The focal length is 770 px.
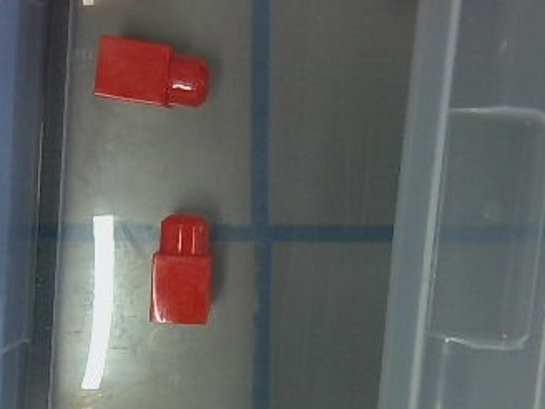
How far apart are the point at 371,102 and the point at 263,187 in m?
0.077

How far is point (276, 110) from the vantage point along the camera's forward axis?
1.435ft

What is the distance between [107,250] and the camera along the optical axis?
17.24 inches

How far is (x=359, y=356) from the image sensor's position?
0.450 meters

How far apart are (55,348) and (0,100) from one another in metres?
0.148

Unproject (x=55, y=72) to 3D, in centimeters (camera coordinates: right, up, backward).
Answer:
(-12.1, 7.4, -43.0)

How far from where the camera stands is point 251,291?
0.444 m

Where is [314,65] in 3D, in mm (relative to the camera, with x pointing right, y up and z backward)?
(23, 77, -436)

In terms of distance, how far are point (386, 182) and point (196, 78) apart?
4.84 inches

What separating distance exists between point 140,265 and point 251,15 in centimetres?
15.3

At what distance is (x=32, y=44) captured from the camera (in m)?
0.414

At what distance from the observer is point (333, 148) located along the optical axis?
44.1 cm

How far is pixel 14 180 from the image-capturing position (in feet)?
1.323

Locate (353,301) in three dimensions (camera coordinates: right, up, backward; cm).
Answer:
(4.7, -5.7, -44.7)

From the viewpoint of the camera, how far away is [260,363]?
447 millimetres

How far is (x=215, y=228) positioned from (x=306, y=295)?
0.215 feet

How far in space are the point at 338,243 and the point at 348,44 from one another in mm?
111

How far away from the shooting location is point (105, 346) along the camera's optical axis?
1.449 feet
